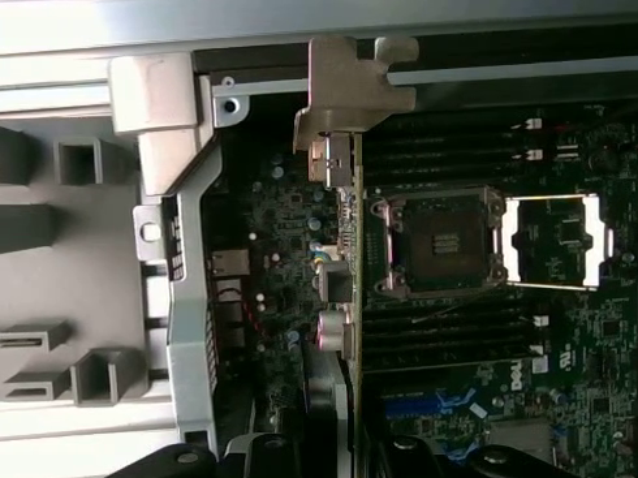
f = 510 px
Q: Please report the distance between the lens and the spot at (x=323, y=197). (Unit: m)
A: I'd estimate 0.359 metres.
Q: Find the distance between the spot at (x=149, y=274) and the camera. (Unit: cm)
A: 37.6 centimetres.
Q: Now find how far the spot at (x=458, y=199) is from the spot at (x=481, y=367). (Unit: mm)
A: Straight line: 124 millimetres.
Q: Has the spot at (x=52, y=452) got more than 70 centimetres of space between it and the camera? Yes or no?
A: no
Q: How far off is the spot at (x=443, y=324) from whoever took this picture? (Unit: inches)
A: Close to 14.5 inches.
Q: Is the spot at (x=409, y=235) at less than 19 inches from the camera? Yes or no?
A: yes
